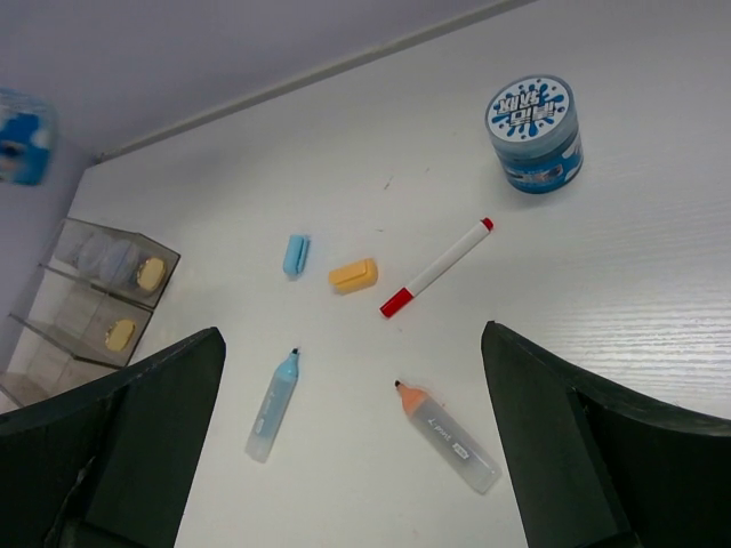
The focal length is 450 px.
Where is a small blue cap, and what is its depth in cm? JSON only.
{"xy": [295, 257], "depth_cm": 46.4}
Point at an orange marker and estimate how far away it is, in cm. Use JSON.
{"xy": [432, 421], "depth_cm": 34.0}
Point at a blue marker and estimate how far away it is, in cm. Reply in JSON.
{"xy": [282, 383], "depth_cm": 41.6}
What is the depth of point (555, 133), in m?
0.320
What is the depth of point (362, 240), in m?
0.450
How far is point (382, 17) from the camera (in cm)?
55.5
